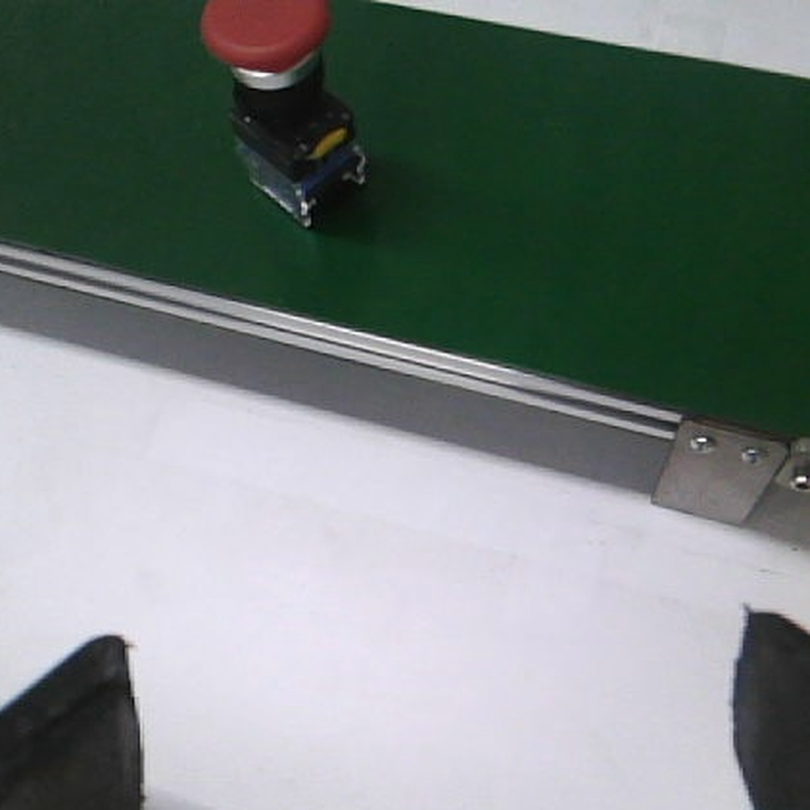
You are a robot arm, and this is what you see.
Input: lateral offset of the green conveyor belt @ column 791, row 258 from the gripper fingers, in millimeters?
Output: Right: 117 mm
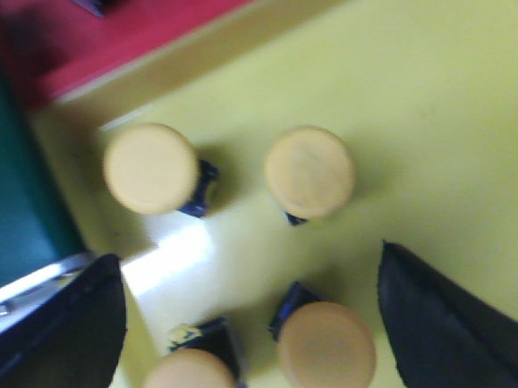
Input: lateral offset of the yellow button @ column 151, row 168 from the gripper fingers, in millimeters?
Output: Left: 43 mm
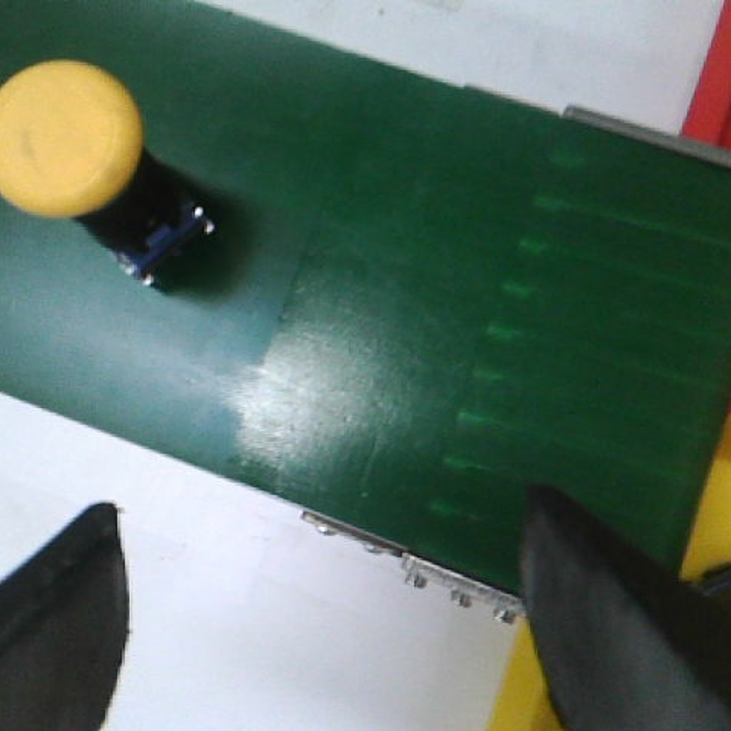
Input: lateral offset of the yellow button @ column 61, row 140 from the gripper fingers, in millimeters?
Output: Left: 62 mm
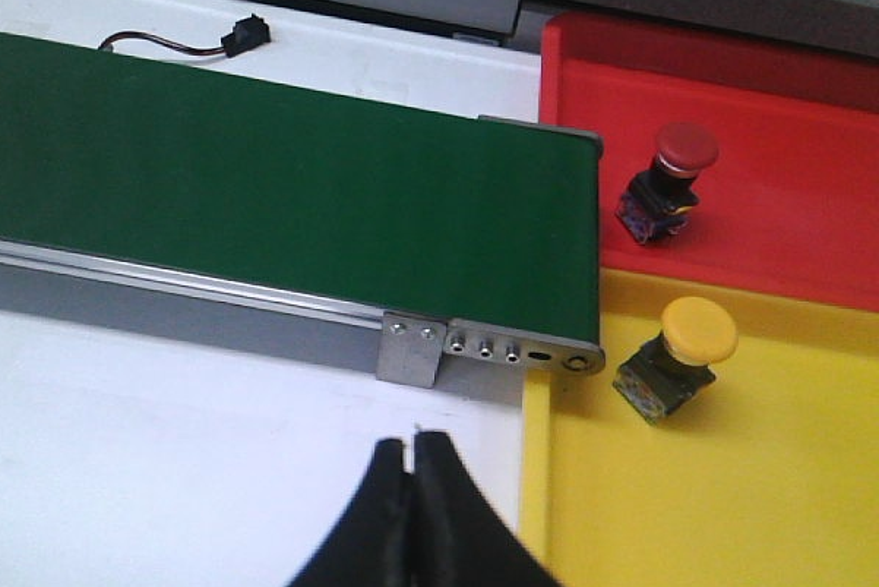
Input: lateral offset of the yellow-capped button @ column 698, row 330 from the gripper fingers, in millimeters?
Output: Right: 141 mm
